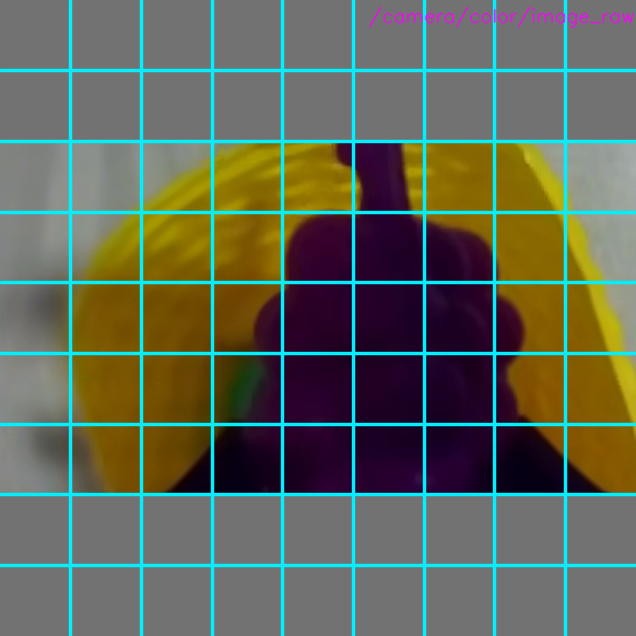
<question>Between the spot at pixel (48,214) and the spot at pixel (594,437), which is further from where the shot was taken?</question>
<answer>spot at pixel (48,214)</answer>
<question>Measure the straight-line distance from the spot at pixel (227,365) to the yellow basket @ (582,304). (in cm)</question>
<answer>16.7</answer>
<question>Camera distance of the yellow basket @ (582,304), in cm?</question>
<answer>22.5</answer>
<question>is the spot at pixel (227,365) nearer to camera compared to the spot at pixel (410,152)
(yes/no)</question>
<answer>No</answer>
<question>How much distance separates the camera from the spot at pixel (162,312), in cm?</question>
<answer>27.9</answer>
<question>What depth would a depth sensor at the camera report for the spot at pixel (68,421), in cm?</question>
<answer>36.7</answer>
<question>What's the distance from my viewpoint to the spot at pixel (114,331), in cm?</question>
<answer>26.1</answer>
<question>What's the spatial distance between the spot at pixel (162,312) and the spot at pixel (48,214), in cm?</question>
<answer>15.4</answer>
